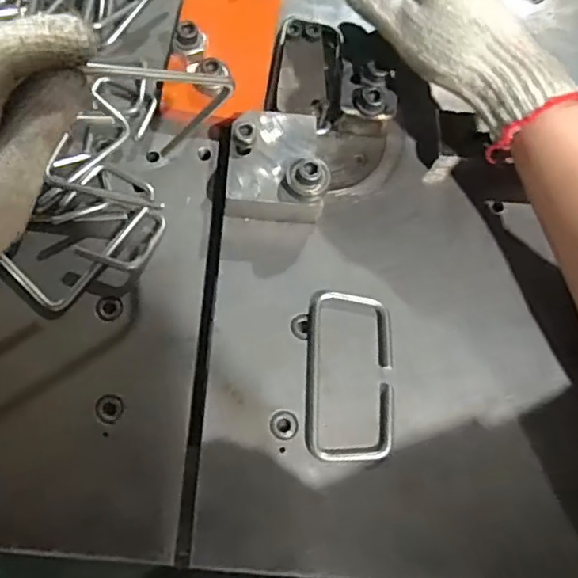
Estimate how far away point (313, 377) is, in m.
0.374
